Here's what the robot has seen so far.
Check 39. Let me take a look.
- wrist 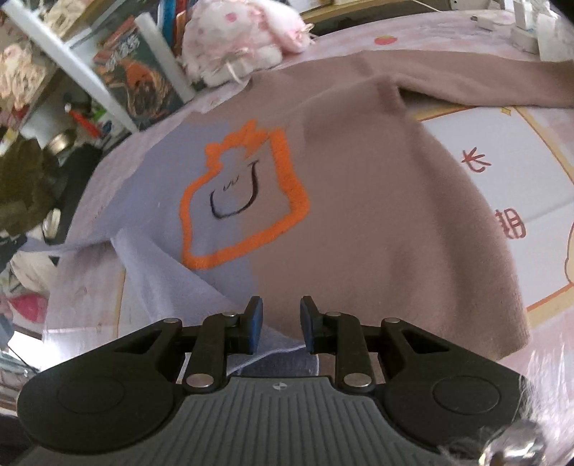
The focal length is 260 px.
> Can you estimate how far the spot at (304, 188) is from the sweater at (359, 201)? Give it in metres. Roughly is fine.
0.05 metres.
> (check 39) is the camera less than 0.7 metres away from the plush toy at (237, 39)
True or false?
True.
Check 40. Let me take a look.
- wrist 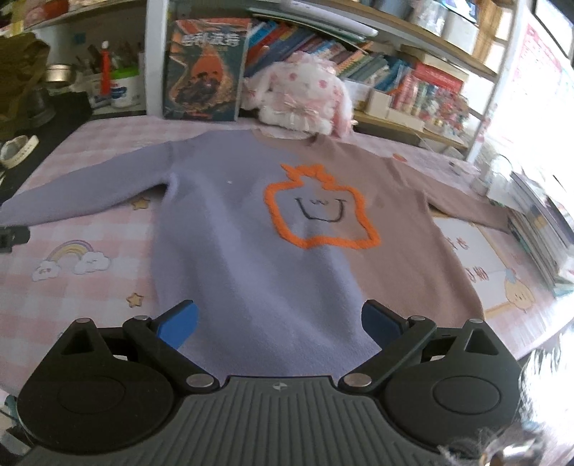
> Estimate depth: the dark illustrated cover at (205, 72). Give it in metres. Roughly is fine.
0.46 metres.
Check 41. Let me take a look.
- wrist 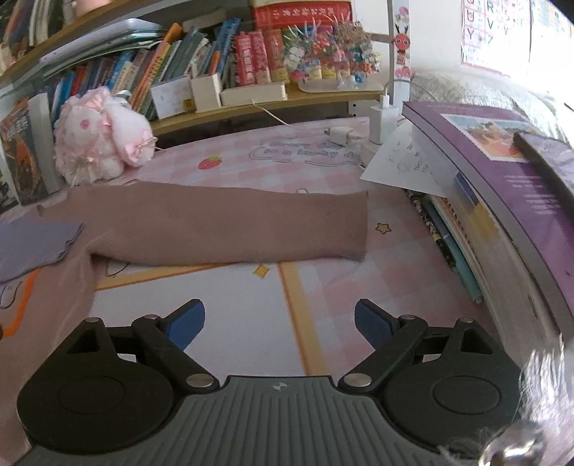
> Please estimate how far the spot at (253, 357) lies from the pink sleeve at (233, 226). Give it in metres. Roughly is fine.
0.14 metres.
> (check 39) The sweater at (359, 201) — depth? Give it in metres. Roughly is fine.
0.20 metres.
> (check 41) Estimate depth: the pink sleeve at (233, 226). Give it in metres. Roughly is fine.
0.27 metres.
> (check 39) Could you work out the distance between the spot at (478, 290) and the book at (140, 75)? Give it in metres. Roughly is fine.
0.61 metres.
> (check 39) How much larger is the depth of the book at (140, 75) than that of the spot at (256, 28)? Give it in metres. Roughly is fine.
0.08 metres.
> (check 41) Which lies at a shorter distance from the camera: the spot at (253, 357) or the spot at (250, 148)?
The spot at (253, 357).
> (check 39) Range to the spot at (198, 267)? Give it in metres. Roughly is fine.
0.24 metres.
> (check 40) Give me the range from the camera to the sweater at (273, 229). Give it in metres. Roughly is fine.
0.29 metres.
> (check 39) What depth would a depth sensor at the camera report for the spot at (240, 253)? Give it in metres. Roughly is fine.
0.22 metres.
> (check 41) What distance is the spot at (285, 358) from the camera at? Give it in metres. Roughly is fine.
0.17 metres.
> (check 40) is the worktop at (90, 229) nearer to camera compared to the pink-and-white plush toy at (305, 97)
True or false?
True.
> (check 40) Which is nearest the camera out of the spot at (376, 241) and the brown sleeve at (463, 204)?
The spot at (376, 241).
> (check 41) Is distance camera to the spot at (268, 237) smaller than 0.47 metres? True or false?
True.
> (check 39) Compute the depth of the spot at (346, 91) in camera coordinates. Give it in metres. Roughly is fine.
0.24 metres.
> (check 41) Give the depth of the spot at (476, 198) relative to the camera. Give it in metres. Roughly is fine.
0.13 metres.
